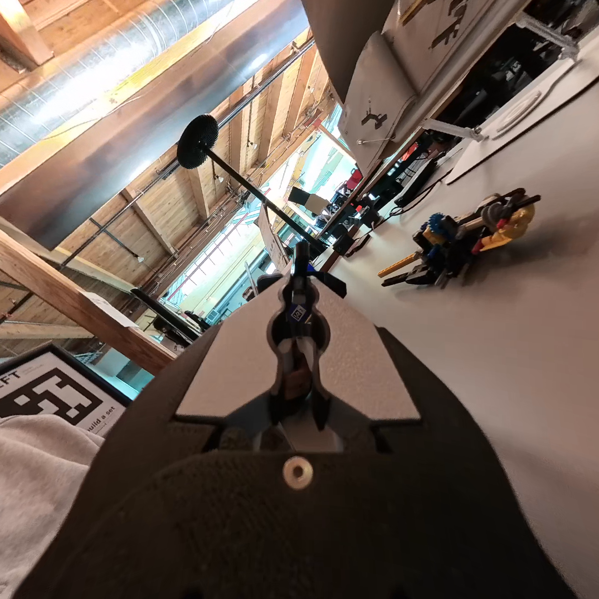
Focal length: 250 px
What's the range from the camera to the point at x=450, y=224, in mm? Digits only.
236
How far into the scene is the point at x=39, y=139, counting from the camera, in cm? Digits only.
167.1
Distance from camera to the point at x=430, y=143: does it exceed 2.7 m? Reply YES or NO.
NO
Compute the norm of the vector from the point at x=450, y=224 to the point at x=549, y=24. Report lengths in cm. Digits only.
494.0
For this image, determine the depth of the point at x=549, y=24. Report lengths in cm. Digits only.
290.7
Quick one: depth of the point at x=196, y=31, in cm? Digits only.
230.3
